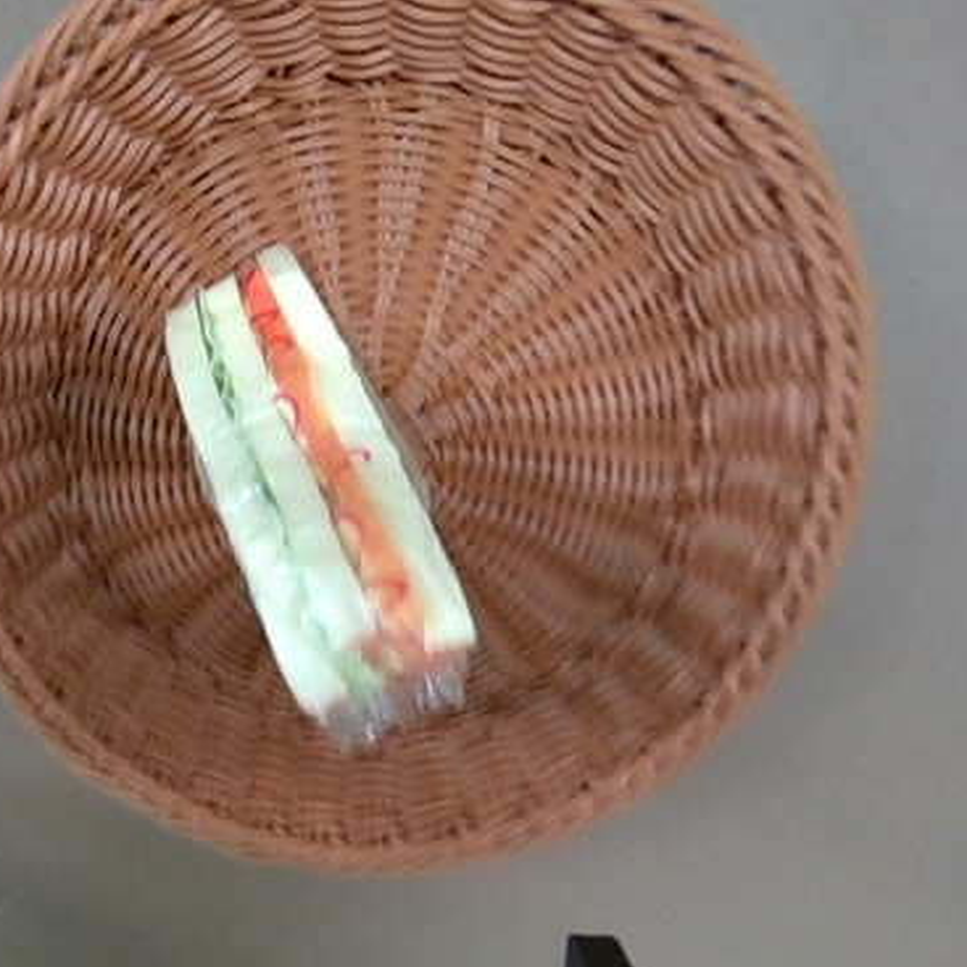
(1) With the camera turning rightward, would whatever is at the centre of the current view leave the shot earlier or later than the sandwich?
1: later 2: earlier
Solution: 1
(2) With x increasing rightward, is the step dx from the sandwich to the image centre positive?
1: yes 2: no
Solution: 1
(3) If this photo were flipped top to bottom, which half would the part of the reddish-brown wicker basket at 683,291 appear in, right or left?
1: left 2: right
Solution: 2
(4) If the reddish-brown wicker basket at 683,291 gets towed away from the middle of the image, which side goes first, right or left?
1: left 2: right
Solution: 2
